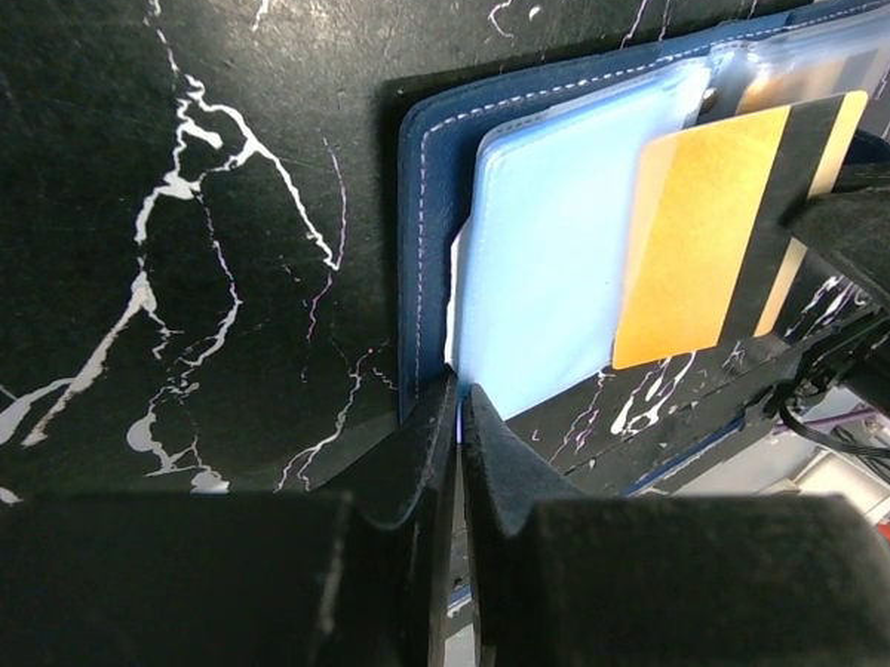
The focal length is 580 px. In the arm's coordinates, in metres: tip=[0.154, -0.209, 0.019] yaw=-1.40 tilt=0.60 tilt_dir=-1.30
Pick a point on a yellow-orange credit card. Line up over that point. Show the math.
Yellow-orange credit card: at (714, 260)
Going straight down, the gripper lands at: (447, 377)
Offset right in the image ≈ 0.074 m
Offset up in the image ≈ 0.018 m
Image right, in the arm's axes = (cos(yaw), sin(yaw)) = (cos(-1.40), sin(-1.40)) = (0.170, -0.985)
Image up, in the arm's axes = (-sin(yaw), cos(yaw)) = (0.985, 0.170)
Move = offset right × image right + offset up × image up = 0.074 × (0.170, -0.985) + 0.018 × (0.985, 0.170) = (0.030, -0.070) m
Goal = tip + move = (0.154, -0.209) + (0.030, -0.070) = (0.184, -0.279) m
Length of the move = √(0.030² + (-0.070)²) = 0.076 m
Lined up before moving (within 0.02 m)? 0.076 ≥ 0.02, so no
